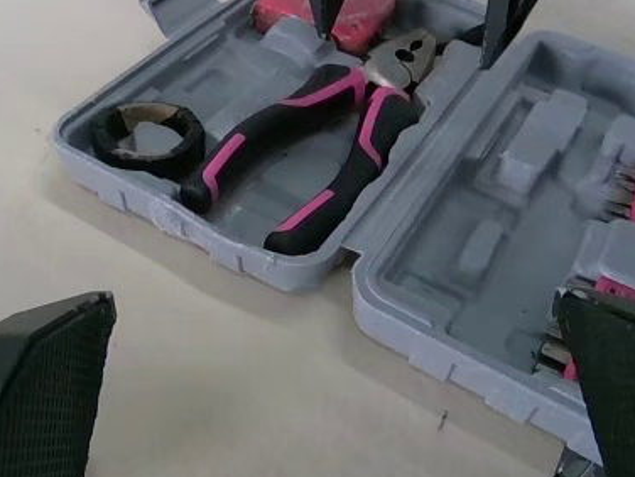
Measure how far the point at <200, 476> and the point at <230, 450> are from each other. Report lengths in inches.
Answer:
~0.4 inches
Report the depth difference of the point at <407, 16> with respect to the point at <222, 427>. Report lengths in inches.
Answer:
~6.1 inches
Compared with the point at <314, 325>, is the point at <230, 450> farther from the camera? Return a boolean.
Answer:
False
